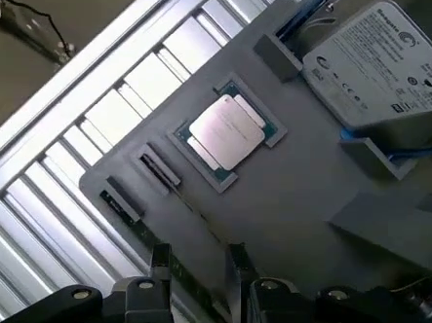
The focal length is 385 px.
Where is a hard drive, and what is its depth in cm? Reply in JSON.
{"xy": [384, 65], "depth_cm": 18.8}
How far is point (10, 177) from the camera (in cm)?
28.6
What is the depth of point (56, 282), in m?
0.287
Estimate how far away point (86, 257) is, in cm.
28.6
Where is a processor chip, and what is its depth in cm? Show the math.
Pixel: (228, 131)
Edge pixels: (200, 156), (248, 113)
Size in the image = sqrt((248 - 200)**2 + (156 - 113)**2) = 64 px
Actual size ~ 4.4 cm
Depth = focal length * actual size / size in the image = 385 * 4.4 / 64 = 26.5 cm
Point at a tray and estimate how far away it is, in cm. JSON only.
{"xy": [297, 200], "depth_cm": 27.6}
